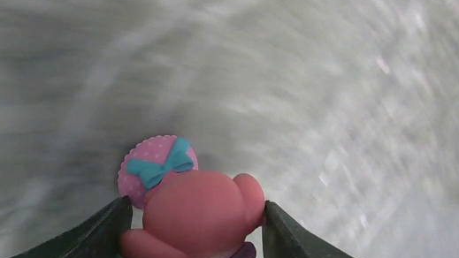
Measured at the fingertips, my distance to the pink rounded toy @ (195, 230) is 0.031m.
